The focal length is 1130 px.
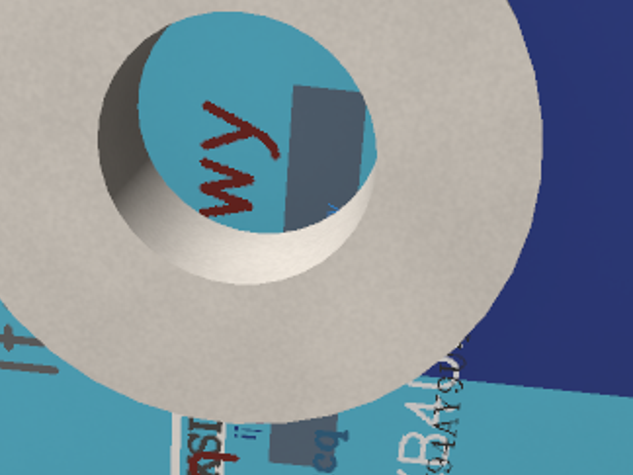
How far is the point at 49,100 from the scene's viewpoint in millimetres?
132

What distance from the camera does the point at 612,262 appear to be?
0.15m

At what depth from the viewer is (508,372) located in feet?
0.52

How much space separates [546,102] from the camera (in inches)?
5.71

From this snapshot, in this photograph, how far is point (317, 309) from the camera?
0.449 ft

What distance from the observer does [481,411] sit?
0.16 meters
